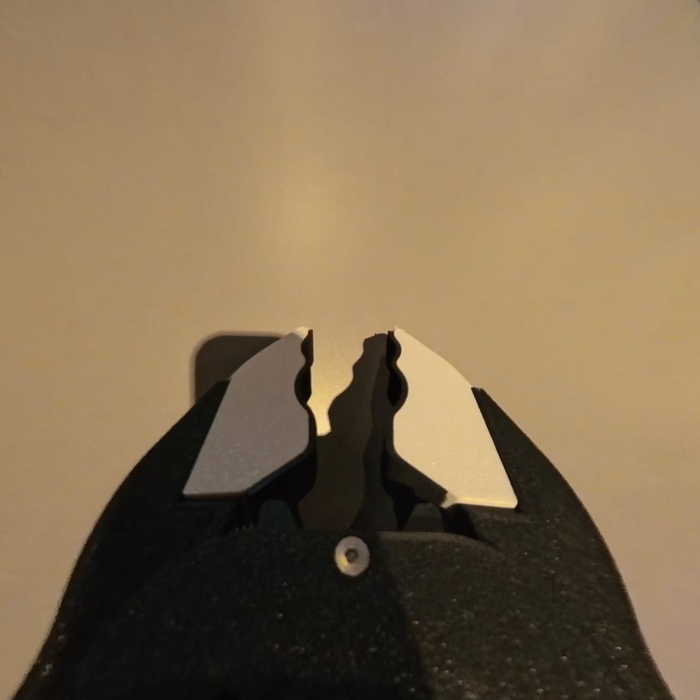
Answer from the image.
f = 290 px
1. Depth-wise, which is further back, point <13, 671> or point <406, 62>? Reply in plain English.
Point <406, 62>, I'd say.
2. Roughly how much farther back than point <491, 403> is point <61, 329>? Report lengths in millimetres. Reply in plain English.
Depth difference is 47 millimeters.
3. What depth does the camera see point <512, 363> at? Report lengths in millimetres. Reply in plain English.
168 millimeters.
4. Is the separation between point <631, 91> and the camera under 120 millimeters?
no
5. How far is point <587, 390> from where the picture was taken? Report lengths in millimetres. Reply in plain English.
Its depth is about 172 millimeters.
